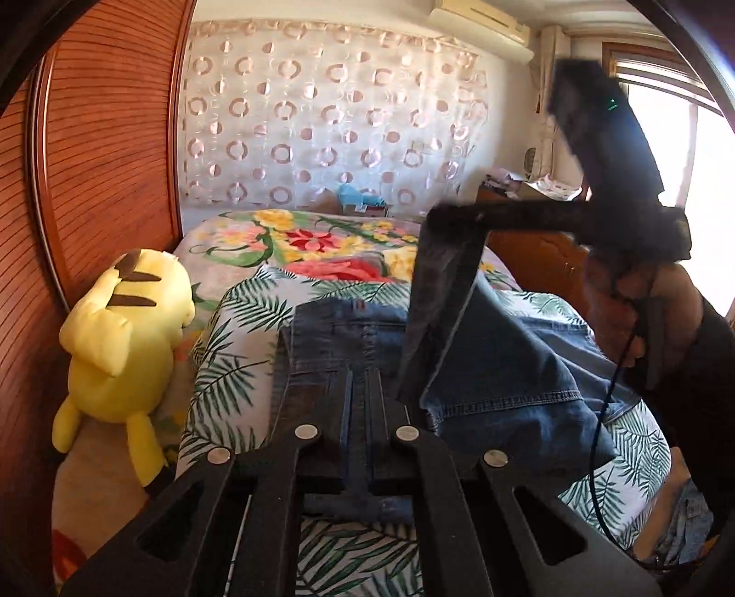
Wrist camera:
Range to the spot at (452, 107) in metres? A rough figure will do.
1.6
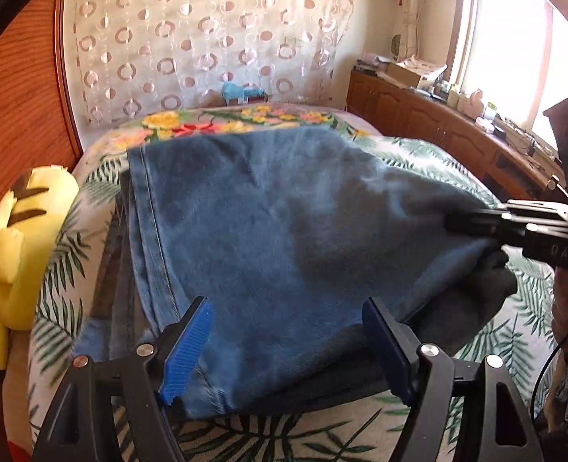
Range to the spot at (251, 369) in metres? A rough figure will do.
0.1
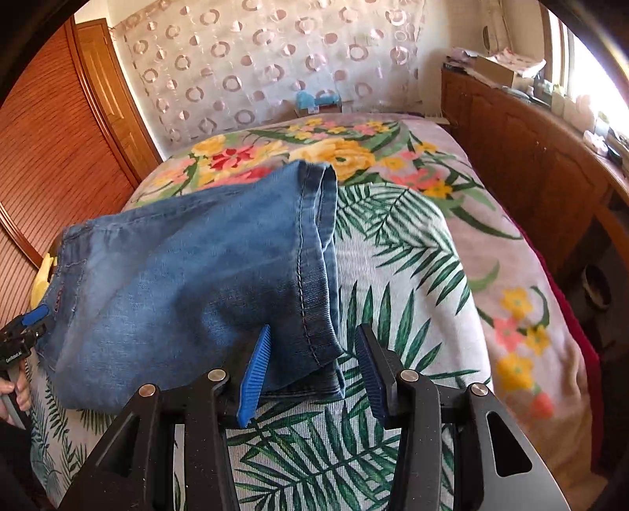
Range to the spot at (369, 76) in metres? A rough figure will do.
1.3
